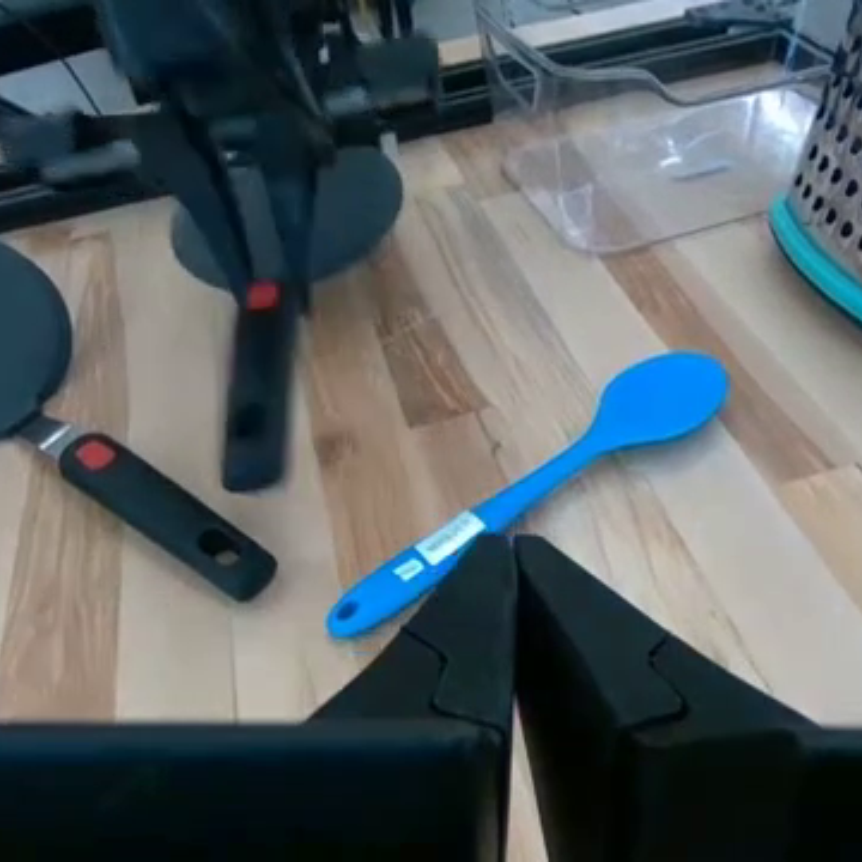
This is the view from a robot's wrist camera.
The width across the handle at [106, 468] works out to 2.3cm.
